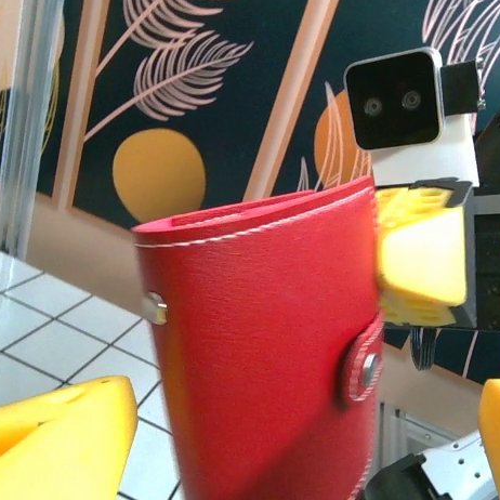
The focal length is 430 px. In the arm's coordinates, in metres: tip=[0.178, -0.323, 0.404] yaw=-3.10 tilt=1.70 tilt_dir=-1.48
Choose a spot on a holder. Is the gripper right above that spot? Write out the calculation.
Holder: pixel (262, 350)
Spot straight below the gripper: (280, 459)
Error right in the image ≈ -0.013 m
Error up in the image ≈ 0.006 m
Image right, in the arm's axes = (cos(yaw), sin(yaw)) = (cos(-3.10), sin(-3.10)) = (-0.999, -0.042)
Image up, in the arm's axes = (-sin(yaw), cos(yaw)) = (0.042, -0.999)
Move = error right · image right + error up · image up = -0.013 · (-0.999, -0.042) + 0.006 · (0.042, -0.999) = (0.013, -0.005) m
New position = tip + move = (0.178, -0.323) + (0.013, -0.005) = (0.191, -0.328) m
Distance to move = √(0.013² + (-0.005)²) = 0.014 m
Lined up (within 0.02 m)? 0.014 < 0.02, so yes
